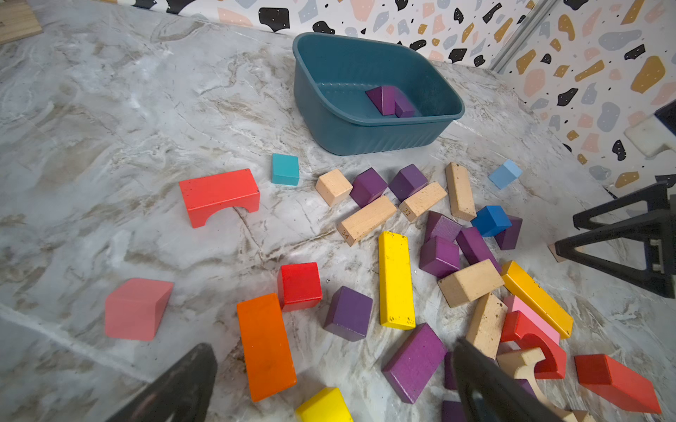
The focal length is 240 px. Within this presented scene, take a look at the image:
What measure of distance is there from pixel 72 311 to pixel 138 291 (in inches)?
1.51

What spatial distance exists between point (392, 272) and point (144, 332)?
19.8 cm

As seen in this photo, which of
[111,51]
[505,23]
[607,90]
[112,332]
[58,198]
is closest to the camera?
[112,332]

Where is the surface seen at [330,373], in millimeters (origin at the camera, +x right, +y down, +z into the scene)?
(-4, 116, 187)

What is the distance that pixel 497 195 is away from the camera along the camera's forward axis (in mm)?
377

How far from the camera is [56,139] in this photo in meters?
0.205

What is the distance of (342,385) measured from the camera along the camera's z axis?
185 millimetres

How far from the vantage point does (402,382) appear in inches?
7.38

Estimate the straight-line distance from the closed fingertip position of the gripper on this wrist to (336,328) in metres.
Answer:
0.101

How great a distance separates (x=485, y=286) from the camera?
0.793 feet

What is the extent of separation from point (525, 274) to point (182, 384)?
0.354 metres

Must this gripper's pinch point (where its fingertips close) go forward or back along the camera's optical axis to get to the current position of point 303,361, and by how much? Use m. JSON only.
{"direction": "forward", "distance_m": 0.090}

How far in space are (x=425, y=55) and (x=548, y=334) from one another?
1.982 ft

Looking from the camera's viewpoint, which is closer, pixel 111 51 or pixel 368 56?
pixel 111 51

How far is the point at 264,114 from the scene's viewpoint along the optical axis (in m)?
0.301

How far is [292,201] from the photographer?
0.250m

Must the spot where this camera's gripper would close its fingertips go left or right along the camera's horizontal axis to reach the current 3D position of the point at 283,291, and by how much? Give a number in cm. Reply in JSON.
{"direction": "left", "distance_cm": 4.0}

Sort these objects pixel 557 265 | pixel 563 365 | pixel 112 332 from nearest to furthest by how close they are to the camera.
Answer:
pixel 112 332 < pixel 563 365 < pixel 557 265

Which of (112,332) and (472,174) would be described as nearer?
(112,332)

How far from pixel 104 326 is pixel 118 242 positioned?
5.7 cm

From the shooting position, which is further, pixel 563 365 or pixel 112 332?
pixel 563 365

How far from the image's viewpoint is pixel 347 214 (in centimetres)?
26.5

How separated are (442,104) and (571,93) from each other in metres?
0.455

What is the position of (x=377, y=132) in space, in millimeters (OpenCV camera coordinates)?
(51, -94, 285)

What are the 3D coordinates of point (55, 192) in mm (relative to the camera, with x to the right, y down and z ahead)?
(-219, -18, 186)

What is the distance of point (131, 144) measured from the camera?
0.737ft

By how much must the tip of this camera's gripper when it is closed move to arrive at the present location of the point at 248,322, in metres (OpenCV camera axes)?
(-0.060, 0.018, 0.068)
